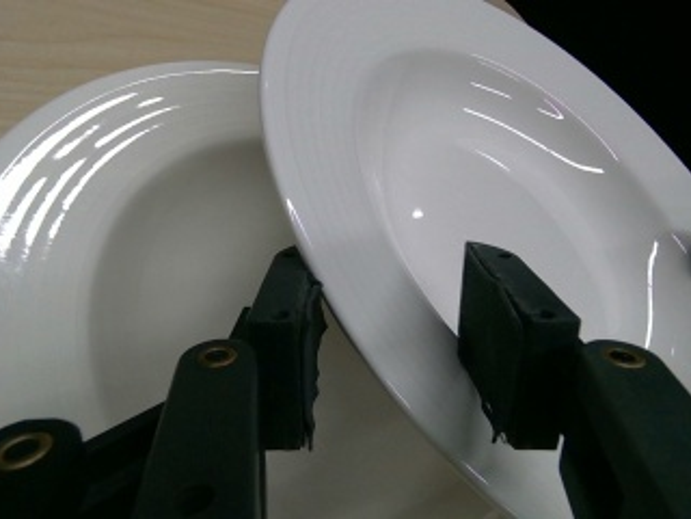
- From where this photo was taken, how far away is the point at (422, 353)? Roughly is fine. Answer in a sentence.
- It's about 98 mm away.
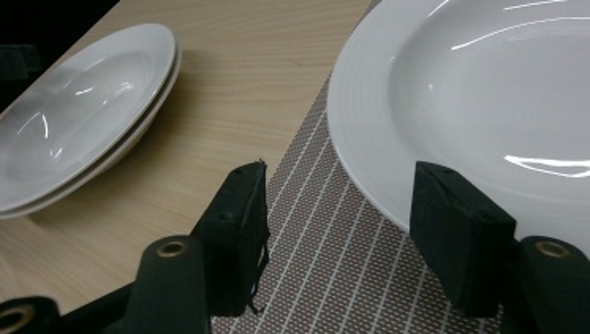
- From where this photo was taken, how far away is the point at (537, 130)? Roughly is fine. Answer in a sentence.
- It's about 160 mm away.
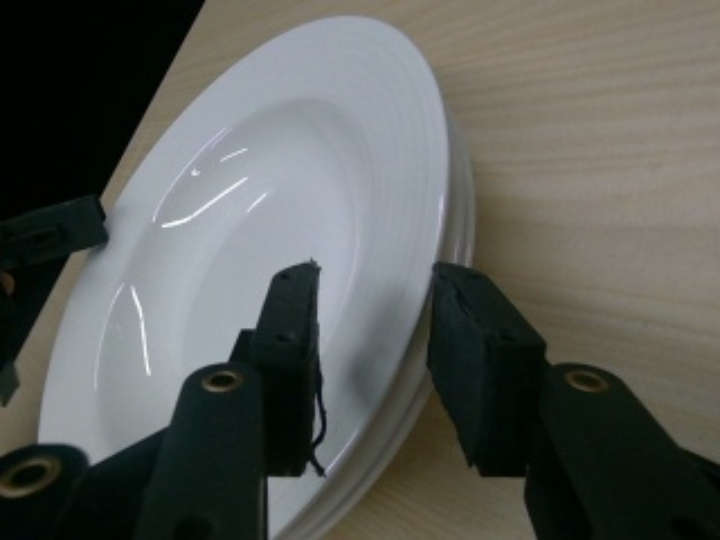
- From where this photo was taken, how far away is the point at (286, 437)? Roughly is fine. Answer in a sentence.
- It's about 75 mm away.
